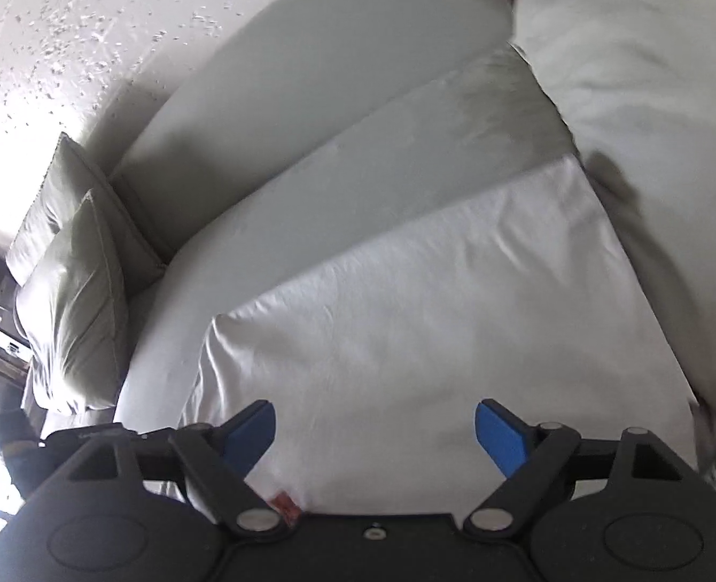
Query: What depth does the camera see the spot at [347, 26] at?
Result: Around 48.9 centimetres.
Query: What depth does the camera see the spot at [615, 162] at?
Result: Around 22.8 centimetres.
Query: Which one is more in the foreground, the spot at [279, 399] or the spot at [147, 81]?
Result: The spot at [279, 399].
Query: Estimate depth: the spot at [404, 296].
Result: Around 29.7 centimetres.
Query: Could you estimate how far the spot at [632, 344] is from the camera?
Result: Around 16.2 centimetres.
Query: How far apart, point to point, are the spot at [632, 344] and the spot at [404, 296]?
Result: Around 17.0 centimetres.
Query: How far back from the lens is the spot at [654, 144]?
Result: Around 19.2 centimetres.
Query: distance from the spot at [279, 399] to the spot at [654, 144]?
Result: Around 34.4 centimetres.
